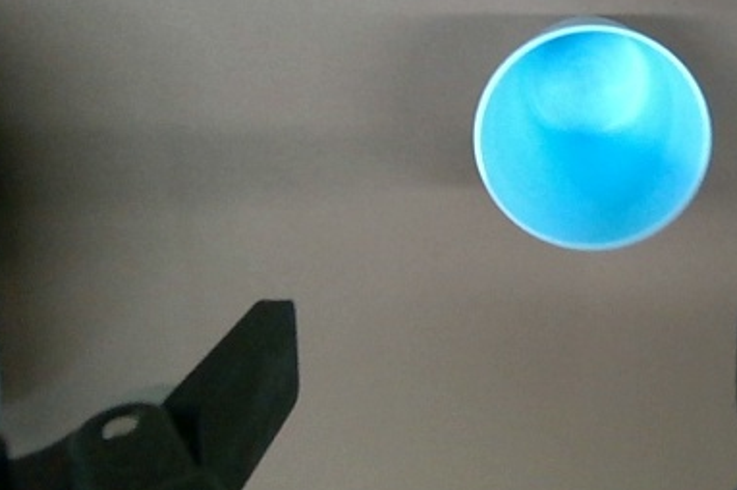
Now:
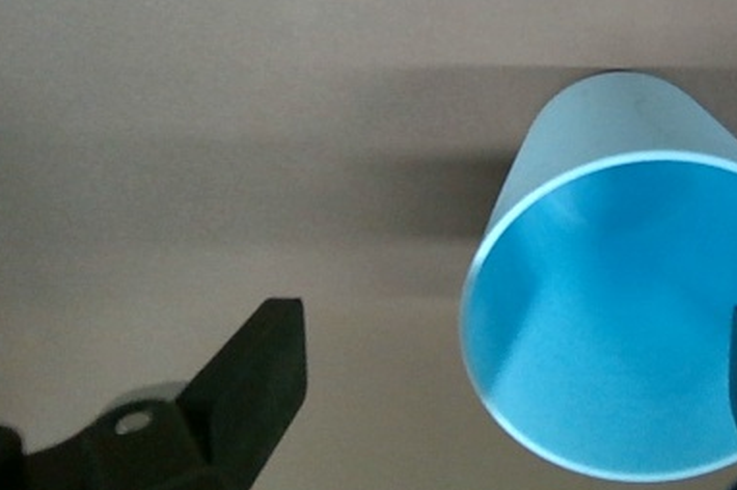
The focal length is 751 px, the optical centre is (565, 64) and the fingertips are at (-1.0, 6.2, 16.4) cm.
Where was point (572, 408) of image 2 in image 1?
[554, 210]
